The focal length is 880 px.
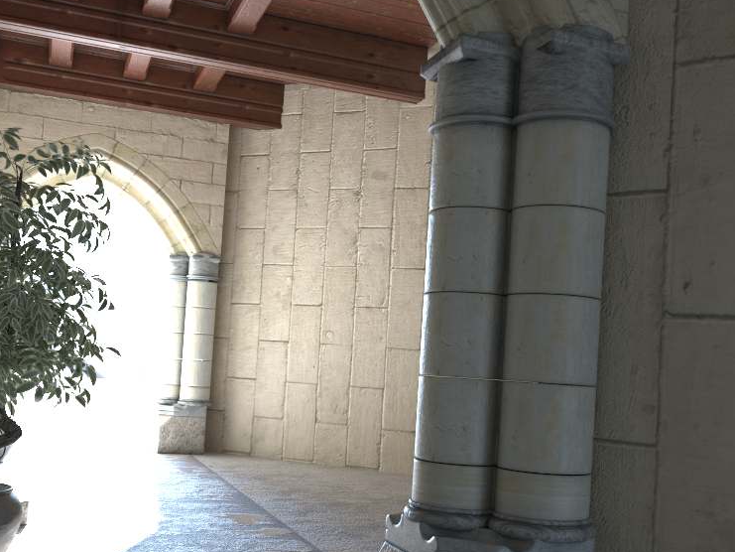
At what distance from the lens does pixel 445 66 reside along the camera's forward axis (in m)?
2.50

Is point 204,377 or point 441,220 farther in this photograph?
point 204,377

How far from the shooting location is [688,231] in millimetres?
2308

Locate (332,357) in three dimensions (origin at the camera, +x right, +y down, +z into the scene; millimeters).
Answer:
(-298, 703, 7512)

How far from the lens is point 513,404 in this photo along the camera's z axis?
2290 mm

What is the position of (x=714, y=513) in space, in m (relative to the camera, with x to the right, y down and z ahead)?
(0.87, 0.60, 2.16)

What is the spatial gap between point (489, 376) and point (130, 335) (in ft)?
24.8

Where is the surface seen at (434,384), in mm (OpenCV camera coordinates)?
(184, 296, 2379)

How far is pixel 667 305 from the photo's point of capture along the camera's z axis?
7.61 ft

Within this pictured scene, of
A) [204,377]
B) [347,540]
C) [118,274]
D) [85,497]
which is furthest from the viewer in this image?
[118,274]

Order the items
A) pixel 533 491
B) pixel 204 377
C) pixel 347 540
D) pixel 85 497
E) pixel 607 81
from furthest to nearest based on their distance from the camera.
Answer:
pixel 204 377 → pixel 85 497 → pixel 347 540 → pixel 607 81 → pixel 533 491

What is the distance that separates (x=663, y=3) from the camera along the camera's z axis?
2444 millimetres

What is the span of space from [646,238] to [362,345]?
514 centimetres

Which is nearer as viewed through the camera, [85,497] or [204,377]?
[85,497]

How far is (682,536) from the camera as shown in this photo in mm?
2206

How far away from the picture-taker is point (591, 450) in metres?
2.30

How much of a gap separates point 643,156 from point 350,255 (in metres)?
5.22

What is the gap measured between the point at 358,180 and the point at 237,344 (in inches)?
72.0

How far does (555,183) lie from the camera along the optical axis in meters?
2.31

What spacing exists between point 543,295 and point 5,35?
631cm

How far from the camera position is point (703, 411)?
87.3 inches

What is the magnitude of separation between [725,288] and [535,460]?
649 mm

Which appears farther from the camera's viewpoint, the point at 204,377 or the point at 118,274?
the point at 118,274
